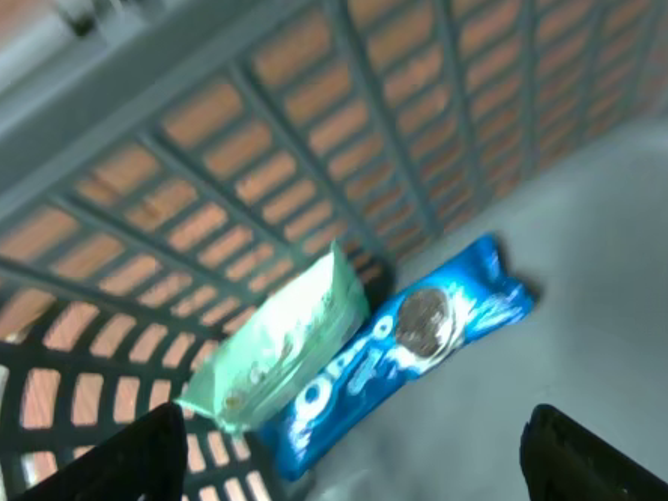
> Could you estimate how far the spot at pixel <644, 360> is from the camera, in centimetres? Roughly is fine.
About 28cm from the camera.
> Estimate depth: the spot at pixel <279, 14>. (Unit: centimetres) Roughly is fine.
Somewhere near 15cm.
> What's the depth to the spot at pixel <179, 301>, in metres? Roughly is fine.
Its depth is about 0.24m.
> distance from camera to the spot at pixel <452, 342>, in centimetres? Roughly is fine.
Looks like 29cm.
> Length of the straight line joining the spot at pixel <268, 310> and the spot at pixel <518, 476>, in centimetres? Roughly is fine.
Close to 18cm.
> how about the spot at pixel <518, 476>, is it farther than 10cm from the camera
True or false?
True
